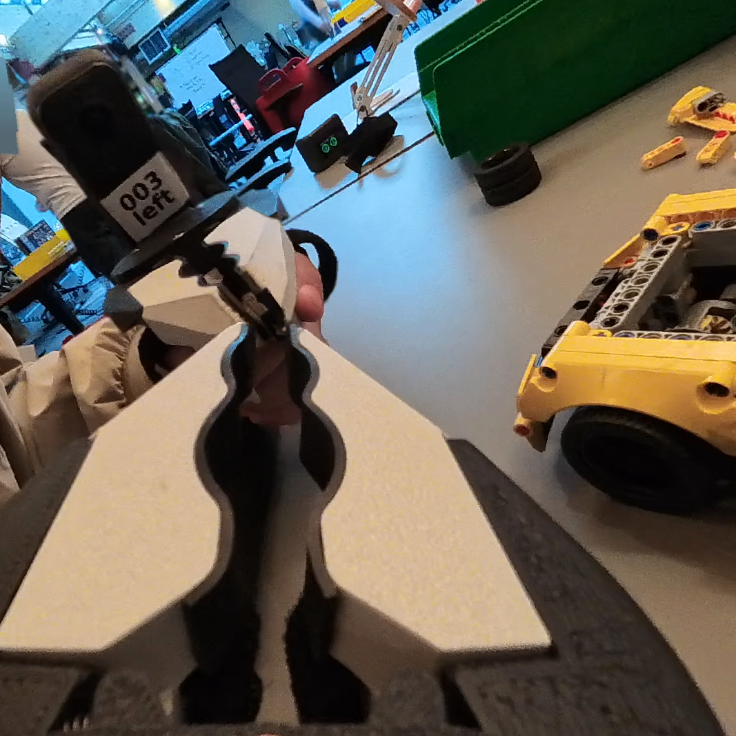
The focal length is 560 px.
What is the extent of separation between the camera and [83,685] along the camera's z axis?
5.5cm

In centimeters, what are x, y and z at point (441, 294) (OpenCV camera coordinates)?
(4.3, -4.9, 39.9)

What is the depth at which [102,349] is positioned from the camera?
1.218 ft

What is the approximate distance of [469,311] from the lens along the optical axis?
0.364 metres

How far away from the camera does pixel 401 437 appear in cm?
9.7

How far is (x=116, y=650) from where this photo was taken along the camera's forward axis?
2.28 inches

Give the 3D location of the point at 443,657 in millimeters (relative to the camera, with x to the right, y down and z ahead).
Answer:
(7, 33, 64)

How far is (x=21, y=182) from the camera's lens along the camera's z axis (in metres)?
2.354

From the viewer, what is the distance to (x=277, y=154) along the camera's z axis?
1.613m

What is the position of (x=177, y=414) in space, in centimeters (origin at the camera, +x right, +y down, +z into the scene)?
(-3.6, 0.9, 9.6)

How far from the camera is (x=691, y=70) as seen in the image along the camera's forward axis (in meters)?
0.485

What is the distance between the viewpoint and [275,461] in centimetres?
33.3
